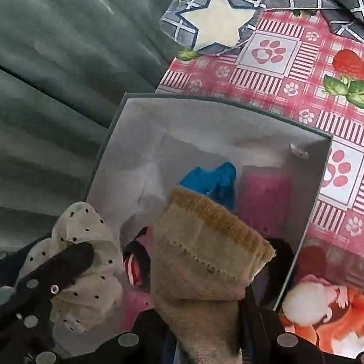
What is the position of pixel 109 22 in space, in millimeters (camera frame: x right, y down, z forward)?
(-226, -486, 708)

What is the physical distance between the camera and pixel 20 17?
487 millimetres

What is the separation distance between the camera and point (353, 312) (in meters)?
0.172

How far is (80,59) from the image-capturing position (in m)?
0.686

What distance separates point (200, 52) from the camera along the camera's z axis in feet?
1.217

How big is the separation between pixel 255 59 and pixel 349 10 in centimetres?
15.5

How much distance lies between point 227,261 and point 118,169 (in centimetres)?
23.1

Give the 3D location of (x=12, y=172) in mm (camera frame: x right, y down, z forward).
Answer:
(-436, -38, 611)

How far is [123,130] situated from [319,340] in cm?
27.7

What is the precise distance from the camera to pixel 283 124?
8.29 inches

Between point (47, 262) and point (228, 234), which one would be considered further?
point (47, 262)

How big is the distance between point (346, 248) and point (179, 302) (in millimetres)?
233

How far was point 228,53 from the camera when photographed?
351 millimetres

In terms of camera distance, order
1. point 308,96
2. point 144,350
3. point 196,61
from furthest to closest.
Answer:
1. point 196,61
2. point 308,96
3. point 144,350

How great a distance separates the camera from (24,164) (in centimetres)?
63.8

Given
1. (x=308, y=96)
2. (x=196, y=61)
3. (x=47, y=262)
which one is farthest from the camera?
(x=196, y=61)

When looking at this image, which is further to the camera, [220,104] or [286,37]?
[286,37]

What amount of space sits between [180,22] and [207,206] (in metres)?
0.374

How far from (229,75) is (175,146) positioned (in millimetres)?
120

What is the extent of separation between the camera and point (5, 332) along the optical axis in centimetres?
9.1

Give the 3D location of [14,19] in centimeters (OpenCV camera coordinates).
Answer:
(-40.0, -39.5, 47.5)

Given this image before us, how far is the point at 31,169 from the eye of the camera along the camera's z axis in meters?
0.663

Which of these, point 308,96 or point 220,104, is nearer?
point 220,104
